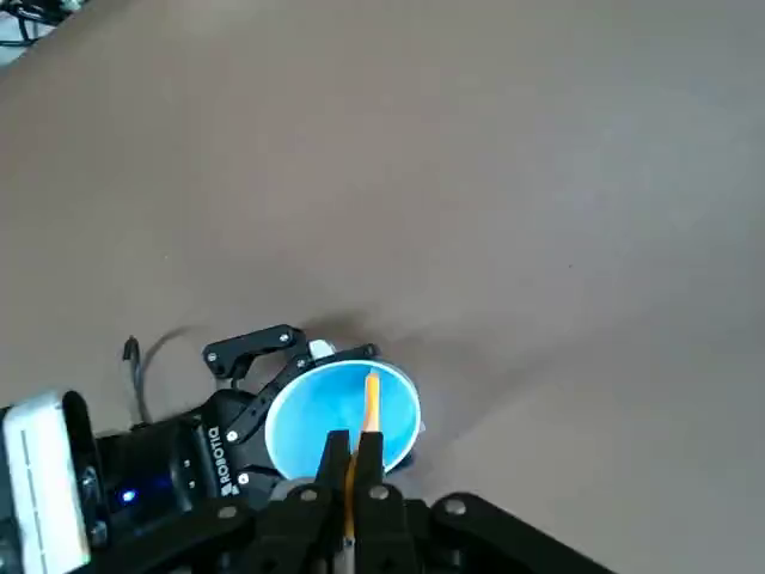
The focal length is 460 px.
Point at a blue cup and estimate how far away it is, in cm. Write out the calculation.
Location: (323, 401)
Endpoints: (265, 423), (420, 412)
Apparent size = √((420 − 265)² + (423 − 412)²) = 155 px
Real size ≈ 8.4 cm
Distance from the camera = focal length × real size / apparent size = 460 × 8.4 / 155 = 24.9 cm
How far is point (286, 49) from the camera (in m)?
0.366
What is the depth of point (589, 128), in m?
0.306
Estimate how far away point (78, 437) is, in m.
0.222
